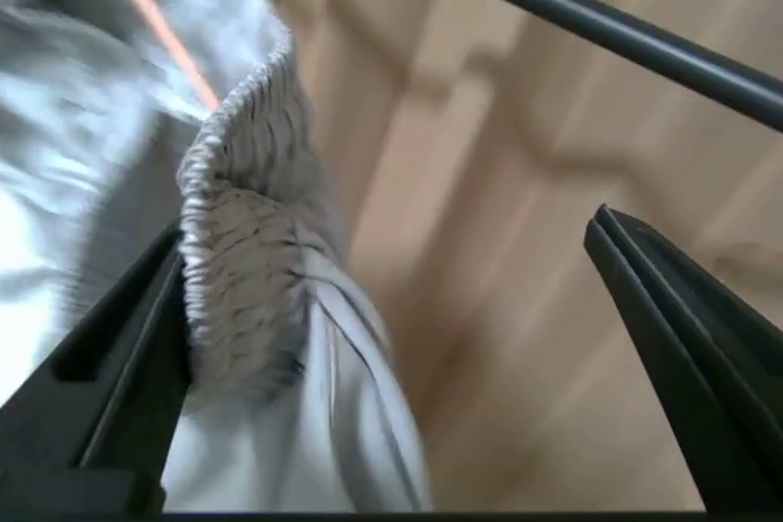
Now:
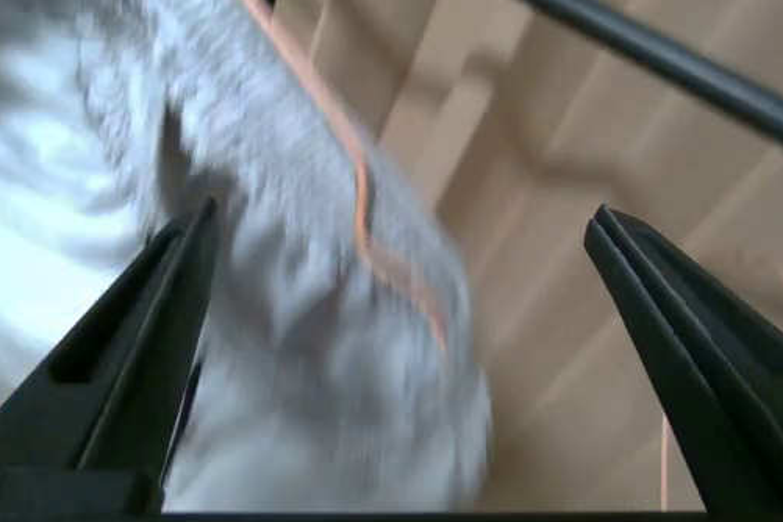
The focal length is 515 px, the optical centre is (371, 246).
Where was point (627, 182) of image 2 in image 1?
[637, 175]
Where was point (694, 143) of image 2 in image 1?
[705, 132]
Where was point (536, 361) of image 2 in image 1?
[554, 361]
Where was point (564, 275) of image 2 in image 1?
[578, 273]
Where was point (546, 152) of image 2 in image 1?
[554, 146]
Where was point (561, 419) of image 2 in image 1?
[583, 418]
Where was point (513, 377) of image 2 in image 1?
[531, 377]
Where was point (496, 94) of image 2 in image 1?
[498, 90]
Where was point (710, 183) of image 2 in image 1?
[723, 173]
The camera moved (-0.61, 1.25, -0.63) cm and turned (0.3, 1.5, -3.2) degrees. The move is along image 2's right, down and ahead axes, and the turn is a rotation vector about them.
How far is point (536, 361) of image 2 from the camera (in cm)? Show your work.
In image 1: (554, 361)
Lens distortion: small
Without the rotation = (554, 361) rotated by (-0.3, -1.5, 3.2) degrees = (532, 372)
Disparity in y = 372 − 361 = 11 px
Pixels from centre = 372 − 246 = 126 px
Depth = (focal length × move down − pixels from centre × move ahead) ÷ disparity = (515 × 1.25 − 126 × (-0.63)) ÷ 11 = (643.75 − (-79.38)) ÷ 11 = 723.13 ÷ 11 = 65.7 cm
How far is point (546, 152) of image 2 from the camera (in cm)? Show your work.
In image 1: (554, 146)
Lens distortion: small
Without the rotation = (554, 146) rotated by (-0.3, -1.5, 3.2) degrees = (544, 160)
Disparity in y = 160 − 152 = 8 px, too small to triangulate
Depth by eye ≈ 54.6 cm
